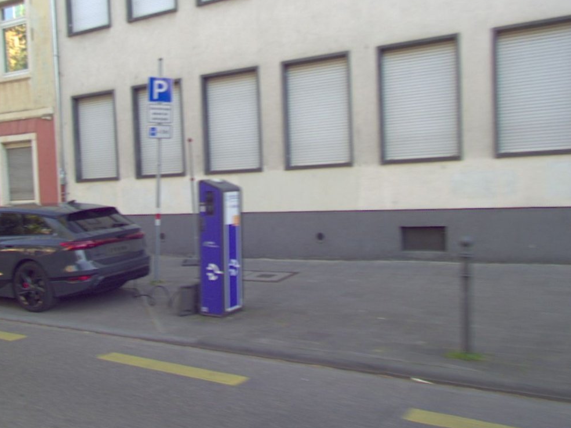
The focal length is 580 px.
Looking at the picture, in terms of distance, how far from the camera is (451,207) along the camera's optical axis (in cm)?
1032

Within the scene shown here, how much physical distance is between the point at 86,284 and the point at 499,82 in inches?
285

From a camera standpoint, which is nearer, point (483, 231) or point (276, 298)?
point (276, 298)

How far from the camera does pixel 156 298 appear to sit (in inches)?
347

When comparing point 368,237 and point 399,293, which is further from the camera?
point 368,237

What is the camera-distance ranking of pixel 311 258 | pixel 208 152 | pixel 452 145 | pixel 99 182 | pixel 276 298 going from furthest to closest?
pixel 99 182
pixel 208 152
pixel 311 258
pixel 452 145
pixel 276 298

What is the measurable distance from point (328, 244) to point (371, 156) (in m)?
1.77

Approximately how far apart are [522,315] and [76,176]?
10.1 m

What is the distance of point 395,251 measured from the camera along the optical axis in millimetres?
10745

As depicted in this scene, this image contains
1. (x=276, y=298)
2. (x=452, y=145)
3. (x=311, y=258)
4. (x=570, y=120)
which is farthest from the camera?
(x=311, y=258)

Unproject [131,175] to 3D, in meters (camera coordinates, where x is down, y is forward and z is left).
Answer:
(-0.85, 12.77, 3.49)

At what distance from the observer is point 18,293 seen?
7921 mm

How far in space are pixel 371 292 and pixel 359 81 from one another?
4072 mm

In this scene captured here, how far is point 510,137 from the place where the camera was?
33.3 ft

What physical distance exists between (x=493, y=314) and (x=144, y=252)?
494 cm

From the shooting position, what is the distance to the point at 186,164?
1221cm

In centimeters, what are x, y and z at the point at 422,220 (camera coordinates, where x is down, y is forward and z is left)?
(12, 1052, -231)

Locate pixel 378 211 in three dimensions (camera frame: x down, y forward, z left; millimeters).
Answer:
(-40, 10779, -1625)

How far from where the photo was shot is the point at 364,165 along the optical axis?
1082cm

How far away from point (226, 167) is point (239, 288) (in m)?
5.13

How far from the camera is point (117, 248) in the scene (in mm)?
8066

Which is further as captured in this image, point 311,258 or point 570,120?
point 311,258

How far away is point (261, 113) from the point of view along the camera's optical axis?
37.6 ft
